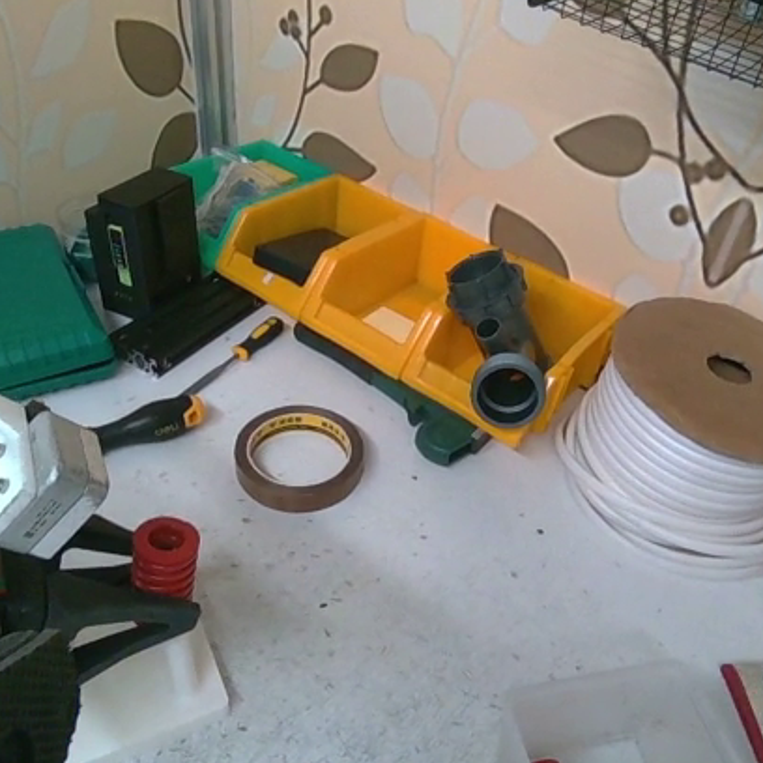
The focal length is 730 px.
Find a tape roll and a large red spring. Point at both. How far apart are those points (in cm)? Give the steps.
Tape roll: at (290, 498), depth ≈ 53.1 cm
Large red spring: at (167, 541), depth ≈ 37.3 cm
Gap across the image ≈ 3.9 cm
Depth gap = 53.1 - 37.3 = 15.8 cm
Straight-line distance = sqrt(gap across the image^2 + depth gap^2) = sqrt(3.9^2 + 15.8^2) = 16.3 cm
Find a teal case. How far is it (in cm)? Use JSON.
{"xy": [17, 320], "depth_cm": 59.8}
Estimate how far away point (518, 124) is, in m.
0.65
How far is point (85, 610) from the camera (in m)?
0.32
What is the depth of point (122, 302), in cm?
68.1
